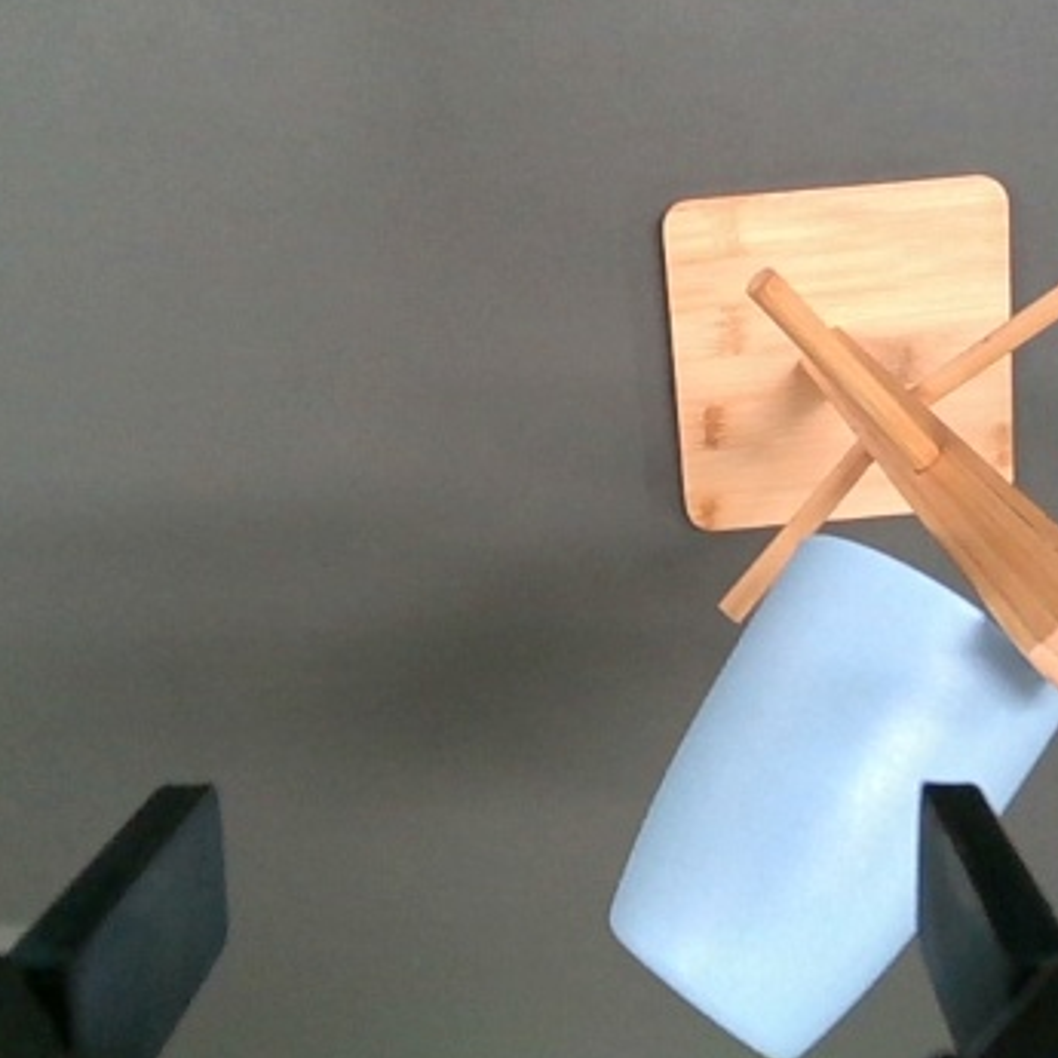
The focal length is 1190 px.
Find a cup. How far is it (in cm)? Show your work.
Position in the image: (872, 685)
Edges: (678, 992), (958, 600)
Apparent size = √((958 − 678)² + (992 − 600)²) = 482 px
Physical size ≈ 10.7 cm
Depth = focal length × physical size ÷ apparent size = 1190 × 10.7 ÷ 482 = 26.4 cm
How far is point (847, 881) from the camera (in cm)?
26.2
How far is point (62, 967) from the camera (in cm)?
11.4
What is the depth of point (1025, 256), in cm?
57.2
